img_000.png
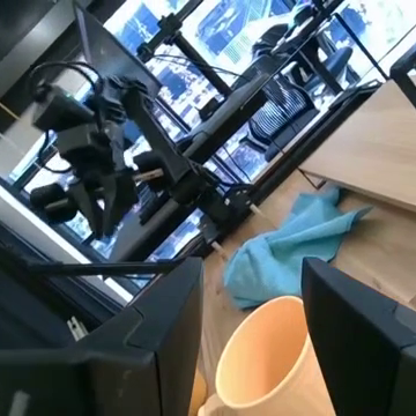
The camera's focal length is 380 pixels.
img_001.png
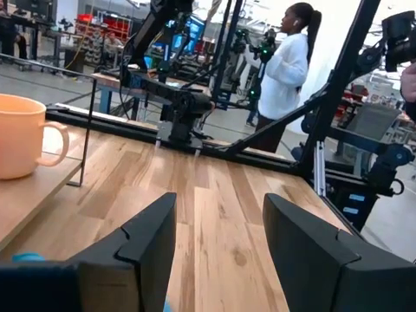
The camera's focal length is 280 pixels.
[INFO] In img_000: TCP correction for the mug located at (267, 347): 0.025 metres right, then 0.147 metres down
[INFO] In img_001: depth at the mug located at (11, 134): 0.318 metres
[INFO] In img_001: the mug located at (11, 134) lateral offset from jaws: 0.226 metres left
